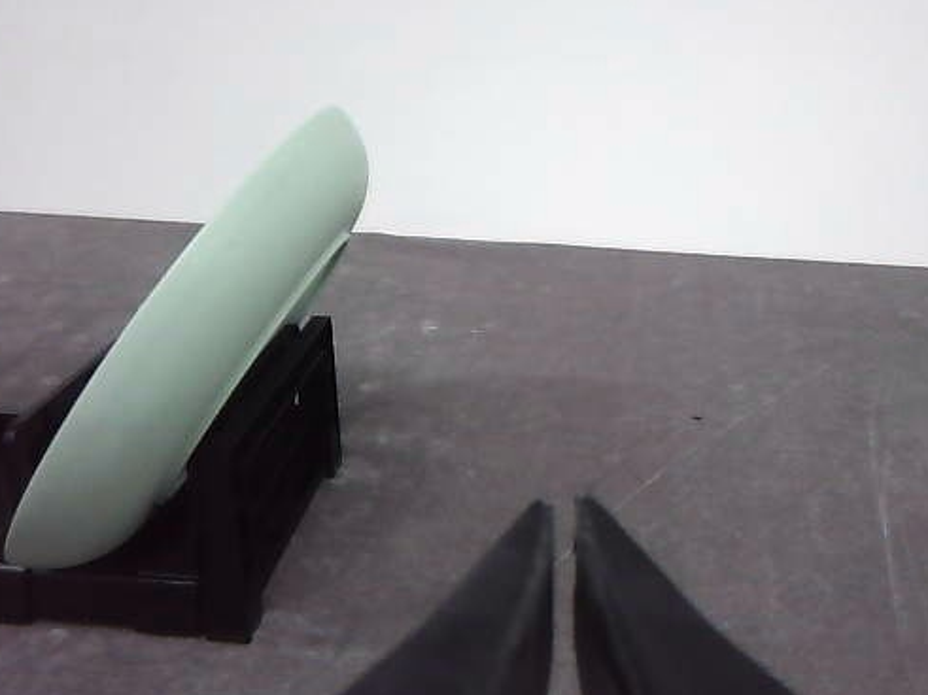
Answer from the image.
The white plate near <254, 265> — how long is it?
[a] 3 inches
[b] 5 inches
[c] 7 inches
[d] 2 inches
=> [c] 7 inches
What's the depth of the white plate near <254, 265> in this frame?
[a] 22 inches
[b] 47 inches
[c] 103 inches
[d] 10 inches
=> [d] 10 inches
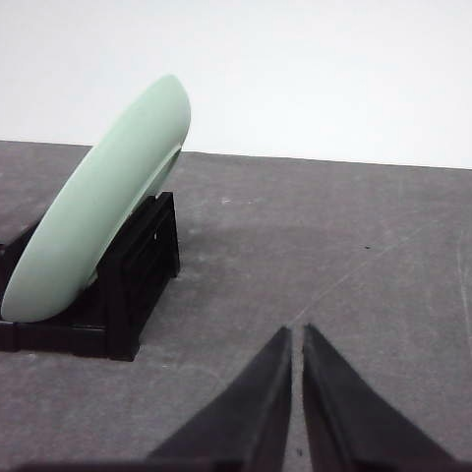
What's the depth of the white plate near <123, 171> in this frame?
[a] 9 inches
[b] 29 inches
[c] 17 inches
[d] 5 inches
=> [a] 9 inches
